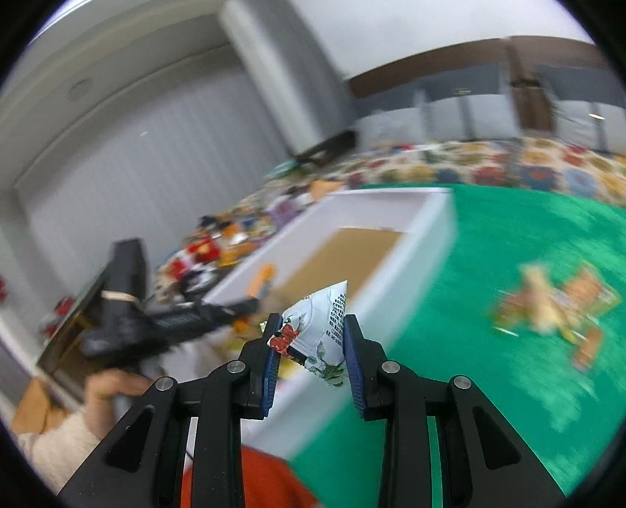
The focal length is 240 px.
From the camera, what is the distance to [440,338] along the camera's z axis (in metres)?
0.276

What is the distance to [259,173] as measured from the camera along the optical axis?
296.0 cm

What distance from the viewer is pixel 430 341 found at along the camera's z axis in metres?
0.281

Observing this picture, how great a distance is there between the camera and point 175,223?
2.463 meters

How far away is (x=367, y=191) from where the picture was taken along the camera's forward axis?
0.509 meters

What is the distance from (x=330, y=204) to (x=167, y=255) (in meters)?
2.526

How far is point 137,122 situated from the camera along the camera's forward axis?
1920 mm

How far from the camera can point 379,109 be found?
1.281m

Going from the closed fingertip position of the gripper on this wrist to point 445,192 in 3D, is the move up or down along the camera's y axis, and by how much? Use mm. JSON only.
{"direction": "up", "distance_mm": 155}

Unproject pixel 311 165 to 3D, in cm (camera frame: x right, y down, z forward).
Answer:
(1.7, -67.6, 166.2)

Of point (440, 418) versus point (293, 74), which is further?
point (293, 74)

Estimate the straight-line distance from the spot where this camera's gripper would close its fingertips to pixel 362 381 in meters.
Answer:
0.067

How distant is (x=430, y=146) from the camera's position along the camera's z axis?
98.3cm

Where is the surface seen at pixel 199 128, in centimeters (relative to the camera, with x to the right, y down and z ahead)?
(-132.2, -156.9, 238.4)

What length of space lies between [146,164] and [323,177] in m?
2.124

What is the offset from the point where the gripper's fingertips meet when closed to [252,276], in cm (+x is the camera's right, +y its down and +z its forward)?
(-11.9, 0.1, 36.4)

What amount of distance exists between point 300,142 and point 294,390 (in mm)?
1929

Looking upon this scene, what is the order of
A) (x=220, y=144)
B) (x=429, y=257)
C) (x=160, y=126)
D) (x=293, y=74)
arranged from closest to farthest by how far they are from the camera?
(x=429, y=257) < (x=293, y=74) < (x=160, y=126) < (x=220, y=144)

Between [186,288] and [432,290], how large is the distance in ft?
2.539

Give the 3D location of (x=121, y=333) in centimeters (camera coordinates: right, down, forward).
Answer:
(-15.8, 6.3, 15.0)

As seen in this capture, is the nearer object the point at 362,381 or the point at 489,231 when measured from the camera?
the point at 362,381

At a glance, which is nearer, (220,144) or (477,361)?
(477,361)

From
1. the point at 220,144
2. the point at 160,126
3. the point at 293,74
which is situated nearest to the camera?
the point at 293,74

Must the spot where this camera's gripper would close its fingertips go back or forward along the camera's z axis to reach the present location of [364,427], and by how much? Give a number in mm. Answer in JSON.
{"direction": "forward", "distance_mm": 100}

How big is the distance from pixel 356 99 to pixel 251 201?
1110 mm

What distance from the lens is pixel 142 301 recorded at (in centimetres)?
18.3

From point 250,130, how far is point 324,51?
1.622 metres
